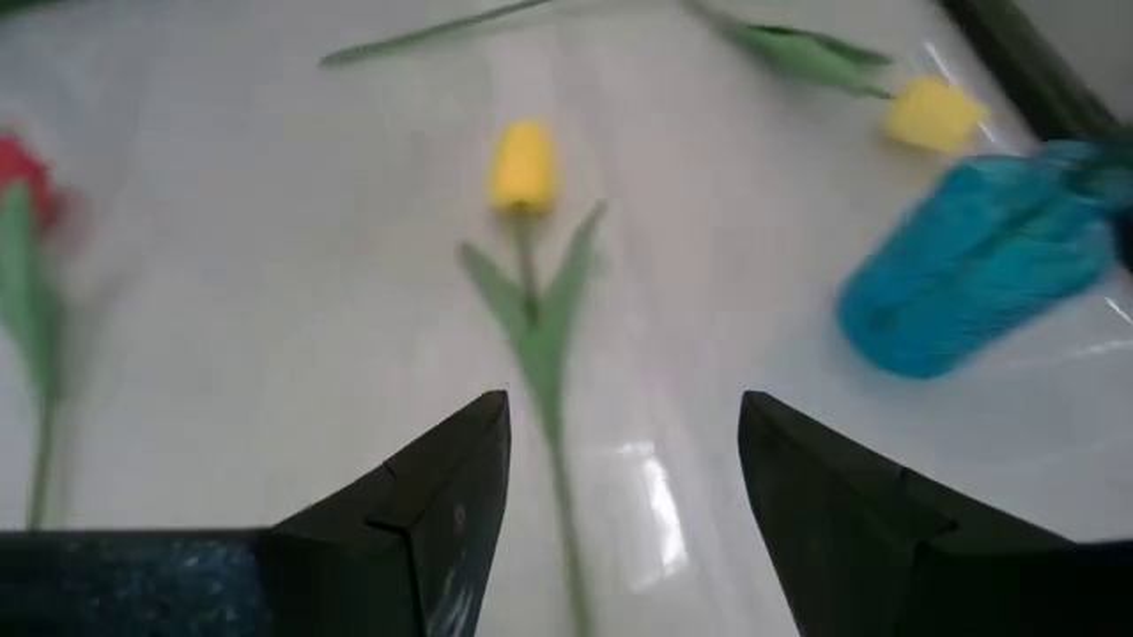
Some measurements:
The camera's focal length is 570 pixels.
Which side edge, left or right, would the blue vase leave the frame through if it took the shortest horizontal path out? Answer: right
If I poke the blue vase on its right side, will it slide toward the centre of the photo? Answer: yes
